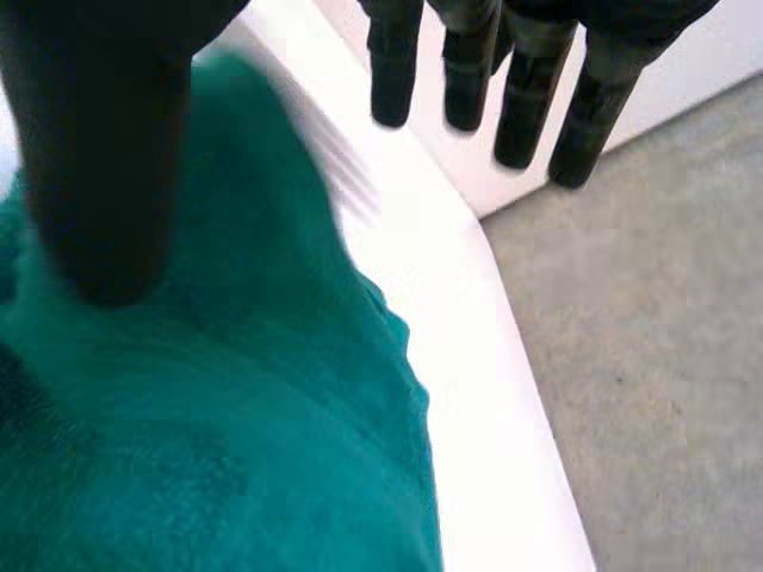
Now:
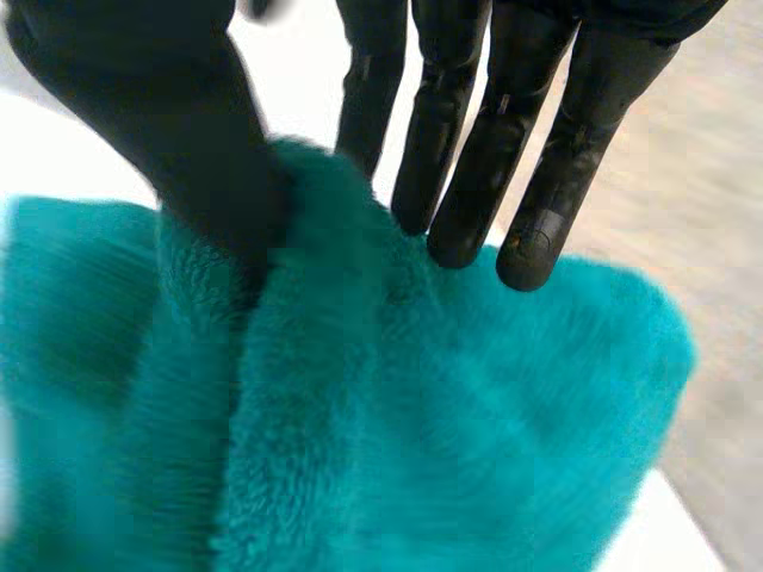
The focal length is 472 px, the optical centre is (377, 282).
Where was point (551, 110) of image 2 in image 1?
[607, 216]
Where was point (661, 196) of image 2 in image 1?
[707, 343]
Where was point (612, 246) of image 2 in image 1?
[638, 380]
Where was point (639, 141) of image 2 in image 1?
[696, 277]
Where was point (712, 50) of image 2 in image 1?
out of view
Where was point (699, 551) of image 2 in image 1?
out of view
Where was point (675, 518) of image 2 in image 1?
out of view
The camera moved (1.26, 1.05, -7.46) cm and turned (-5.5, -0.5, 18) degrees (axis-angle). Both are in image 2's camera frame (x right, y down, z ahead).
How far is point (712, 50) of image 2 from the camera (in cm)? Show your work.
Same point in image 1: out of view, so can't triangulate
Depth: about 61.0 cm
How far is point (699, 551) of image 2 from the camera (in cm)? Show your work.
Same point in image 1: out of view, so can't triangulate
Depth: about 47.1 cm
